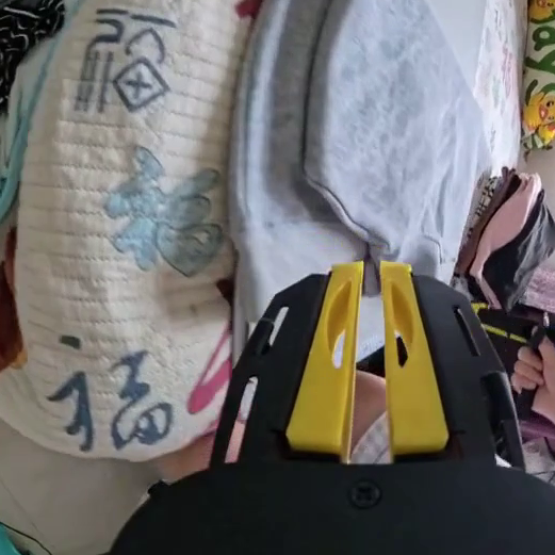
Please tell me the depth of pixel <166, 83> as seen from the camera. Report lengths in centimetres. Digits only.
17.0
What's the depth to pixel <161, 37> (centimetres)? Digits only.
15.5
How far is pixel <335, 197> from where the picture was taken (centimetres)? Digits only.
25.1
how far is it pixel <329, 404> to pixel <140, 85>
Report lengths in centimetres. Digits only.
20.4
Camera distance of pixel <519, 20> (centimetres)? Digits only.
64.3
